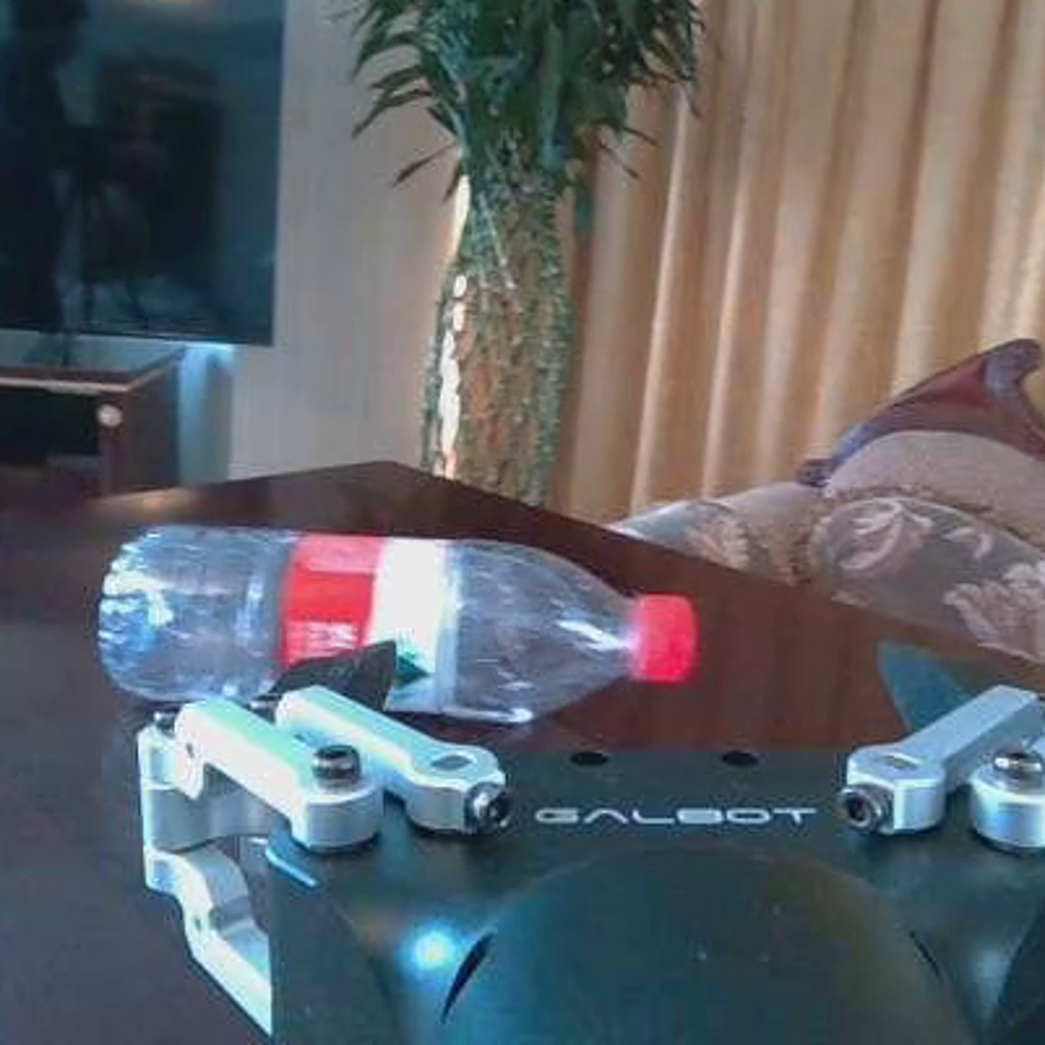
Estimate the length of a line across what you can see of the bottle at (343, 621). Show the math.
Actual span ≈ 21.3 cm
Edge pixels: (100, 606), (698, 645)
Span in the image = sqrt((698 - 100)^2 + (645 - 606)^2) = 599 px
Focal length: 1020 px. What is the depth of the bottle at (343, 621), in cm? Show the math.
Depth = focal length * actual span / span in the image = 1020 * 21.3 / 599 = 36.3 cm
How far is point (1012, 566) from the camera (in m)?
1.38
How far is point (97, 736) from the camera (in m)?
0.35
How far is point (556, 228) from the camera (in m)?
2.16
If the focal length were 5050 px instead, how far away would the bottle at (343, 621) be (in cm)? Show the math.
Depth = focal length * actual span / span in the image = 5050 * 21.3 / 599 = 179.6 cm
